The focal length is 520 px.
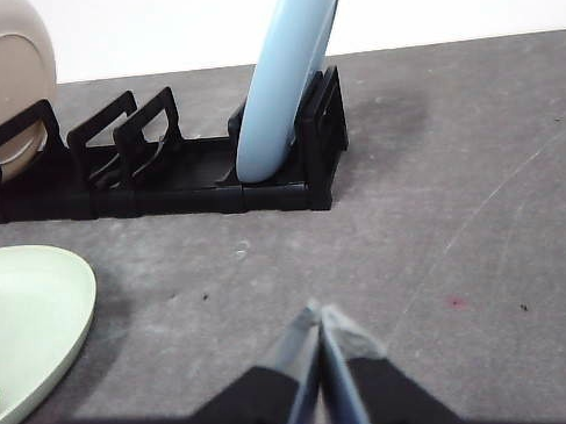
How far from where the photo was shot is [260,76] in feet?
1.09

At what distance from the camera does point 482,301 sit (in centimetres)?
29.3

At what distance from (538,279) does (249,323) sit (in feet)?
0.57

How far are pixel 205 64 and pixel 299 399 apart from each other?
0.79 m

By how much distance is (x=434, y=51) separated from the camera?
2.260ft

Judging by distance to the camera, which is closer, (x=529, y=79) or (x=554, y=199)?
(x=554, y=199)

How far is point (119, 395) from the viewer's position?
0.961 feet

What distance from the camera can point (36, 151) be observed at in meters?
0.55

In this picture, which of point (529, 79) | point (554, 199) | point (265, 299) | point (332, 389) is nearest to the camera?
point (332, 389)

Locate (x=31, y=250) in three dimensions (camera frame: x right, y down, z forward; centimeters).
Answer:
(-17.9, 2.8, 39.2)

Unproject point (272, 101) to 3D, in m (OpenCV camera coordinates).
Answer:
(-0.007, -0.072, 0.344)

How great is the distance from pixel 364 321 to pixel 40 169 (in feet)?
1.29

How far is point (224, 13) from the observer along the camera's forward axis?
0.78 m

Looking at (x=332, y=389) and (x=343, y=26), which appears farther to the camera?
(x=343, y=26)

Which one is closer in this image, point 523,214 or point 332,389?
point 332,389

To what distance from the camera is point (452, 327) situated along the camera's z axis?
0.28 metres

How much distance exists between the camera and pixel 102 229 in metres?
0.46

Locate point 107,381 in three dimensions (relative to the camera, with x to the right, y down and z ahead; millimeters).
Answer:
(-98, 96, 304)

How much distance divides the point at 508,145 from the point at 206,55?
523 mm

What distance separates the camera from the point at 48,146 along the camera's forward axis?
0.56m

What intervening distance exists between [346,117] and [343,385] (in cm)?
48.9

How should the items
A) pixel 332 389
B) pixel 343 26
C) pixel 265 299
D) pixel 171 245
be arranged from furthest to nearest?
1. pixel 343 26
2. pixel 171 245
3. pixel 265 299
4. pixel 332 389

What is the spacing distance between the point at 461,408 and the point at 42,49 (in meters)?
0.48
